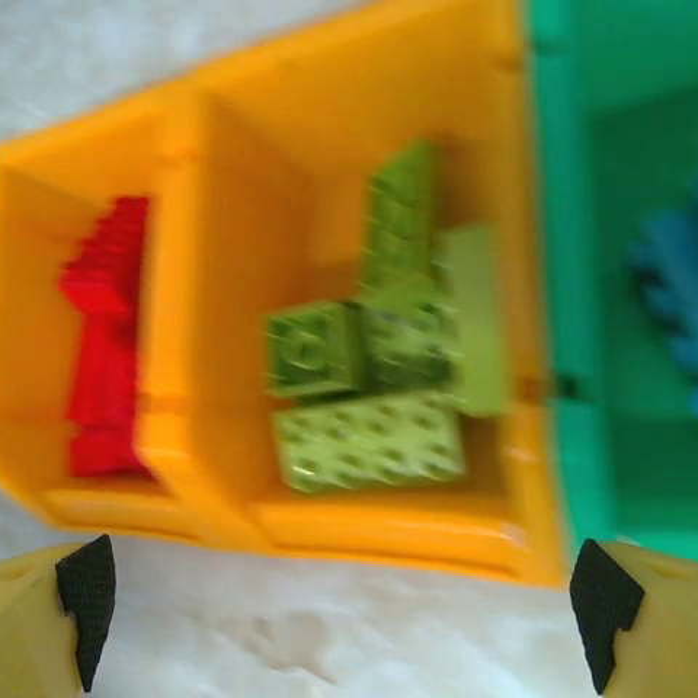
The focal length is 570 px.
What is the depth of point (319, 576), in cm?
24.2
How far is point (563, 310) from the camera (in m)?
0.14
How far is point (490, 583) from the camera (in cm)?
21.0
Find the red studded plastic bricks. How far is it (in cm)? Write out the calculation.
Position in the image: (105, 349)
Opposite edges: (100, 475), (104, 216)
Span in the image = √((104 - 100)² + (475 - 216)²) = 259 px
Real span ≈ 12.5 cm
Distance from the camera = focal length × real span / span in the image = 570 × 12.5 / 259 = 27.5 cm
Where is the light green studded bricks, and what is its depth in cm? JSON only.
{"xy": [380, 380], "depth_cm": 22.4}
